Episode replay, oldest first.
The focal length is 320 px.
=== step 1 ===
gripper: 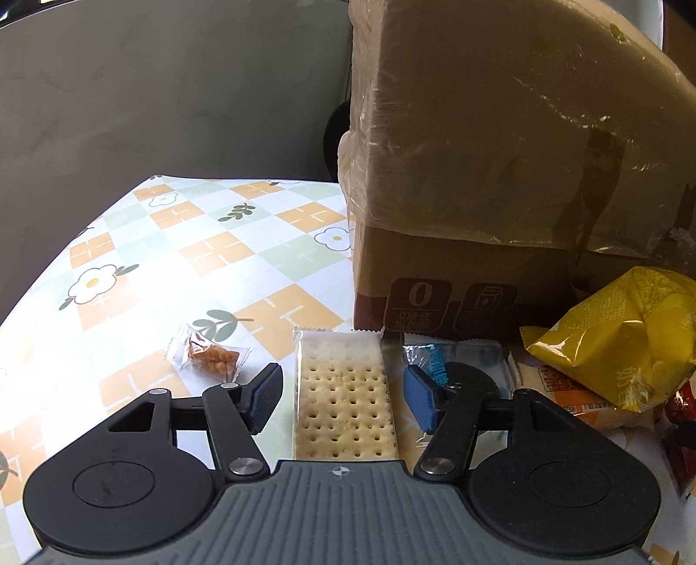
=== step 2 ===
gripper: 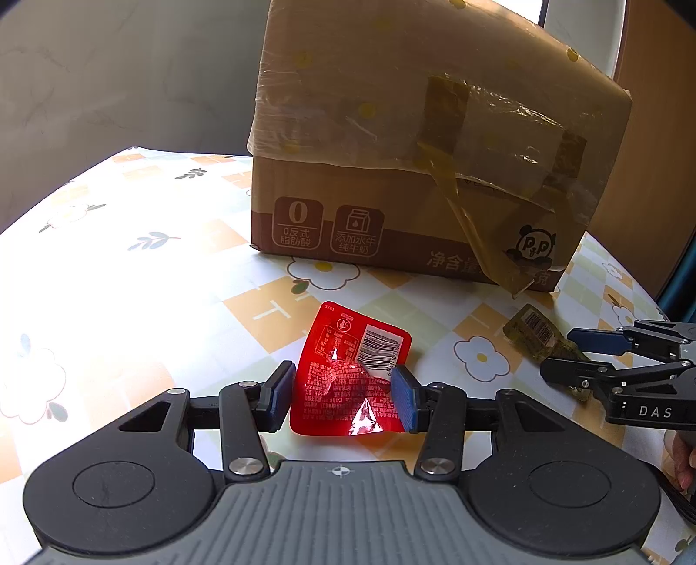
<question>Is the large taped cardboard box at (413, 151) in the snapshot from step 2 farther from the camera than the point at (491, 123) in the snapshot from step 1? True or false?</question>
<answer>True</answer>
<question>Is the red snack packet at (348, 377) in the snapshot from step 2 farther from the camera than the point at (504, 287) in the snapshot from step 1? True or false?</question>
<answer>False</answer>
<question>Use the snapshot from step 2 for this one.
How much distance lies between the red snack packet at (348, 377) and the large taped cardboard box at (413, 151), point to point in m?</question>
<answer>0.137</answer>
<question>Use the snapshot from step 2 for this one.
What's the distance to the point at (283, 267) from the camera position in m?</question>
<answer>0.245</answer>
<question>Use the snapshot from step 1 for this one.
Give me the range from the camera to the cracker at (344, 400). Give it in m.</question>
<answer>0.147</answer>
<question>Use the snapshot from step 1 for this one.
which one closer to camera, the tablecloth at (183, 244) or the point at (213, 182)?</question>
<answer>tablecloth at (183, 244)</answer>
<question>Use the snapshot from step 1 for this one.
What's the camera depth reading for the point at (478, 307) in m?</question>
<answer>0.178</answer>
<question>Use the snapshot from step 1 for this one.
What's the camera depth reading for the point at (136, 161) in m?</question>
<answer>0.764</answer>
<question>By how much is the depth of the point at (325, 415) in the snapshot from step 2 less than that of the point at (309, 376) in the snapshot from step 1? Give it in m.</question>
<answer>0.023</answer>
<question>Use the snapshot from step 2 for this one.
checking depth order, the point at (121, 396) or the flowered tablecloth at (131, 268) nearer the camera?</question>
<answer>point at (121, 396)</answer>
